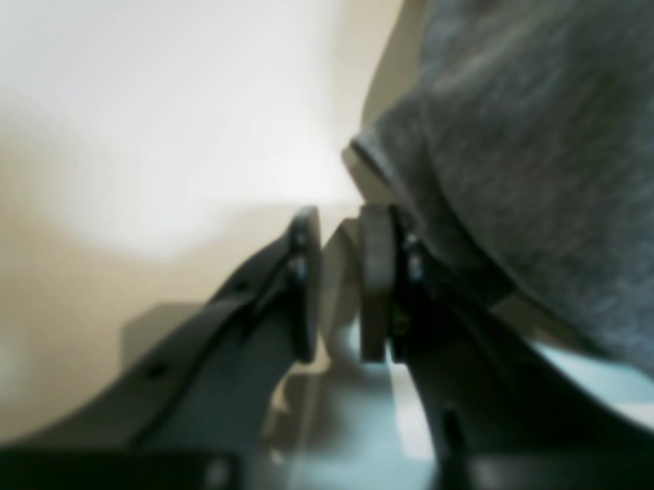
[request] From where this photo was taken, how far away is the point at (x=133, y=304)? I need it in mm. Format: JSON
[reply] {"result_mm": 129}
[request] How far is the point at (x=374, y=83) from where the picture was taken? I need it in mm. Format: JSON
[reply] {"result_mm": 131}
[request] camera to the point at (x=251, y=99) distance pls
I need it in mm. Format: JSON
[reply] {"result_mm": 131}
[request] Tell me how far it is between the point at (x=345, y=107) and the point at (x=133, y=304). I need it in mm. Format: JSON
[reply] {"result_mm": 100}
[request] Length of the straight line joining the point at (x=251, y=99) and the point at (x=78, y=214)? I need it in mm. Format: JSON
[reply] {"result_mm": 69}
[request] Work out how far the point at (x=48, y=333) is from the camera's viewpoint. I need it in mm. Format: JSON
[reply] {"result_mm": 127}
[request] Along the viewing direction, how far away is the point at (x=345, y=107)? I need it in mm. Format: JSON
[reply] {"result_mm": 131}
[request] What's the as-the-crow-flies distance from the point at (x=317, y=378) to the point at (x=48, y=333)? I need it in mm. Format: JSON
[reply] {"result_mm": 92}
